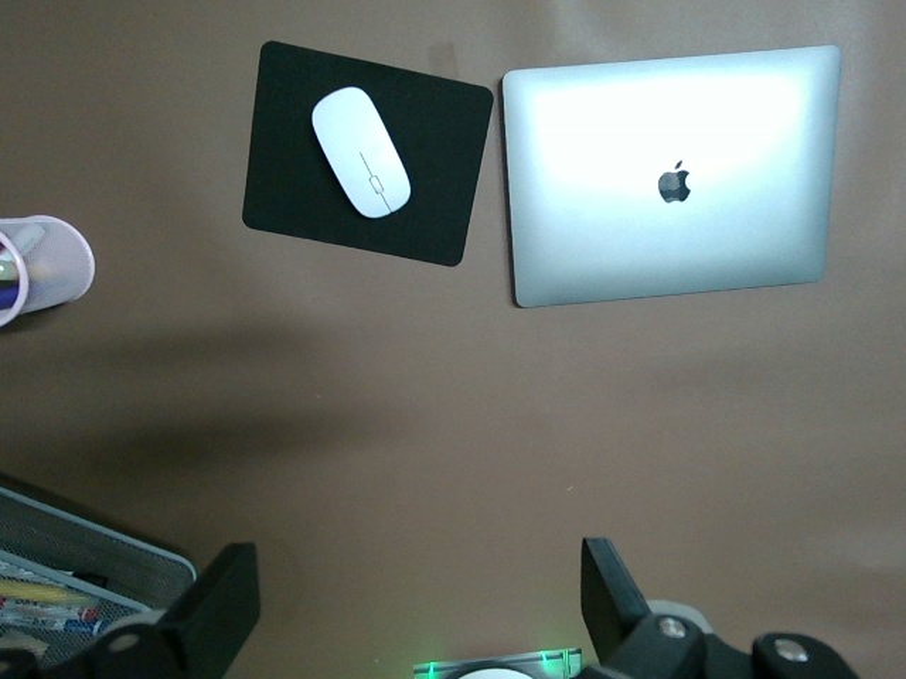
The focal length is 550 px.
Query: Which of these is tinier in real life, the white mouse near (x=350, y=130) or the laptop near (x=666, y=176)?
Result: white mouse
Query: one word, left or right: which side of the laptop near (x=666, y=176) is the white mouse near (x=350, y=130) on in the picture?
Result: left
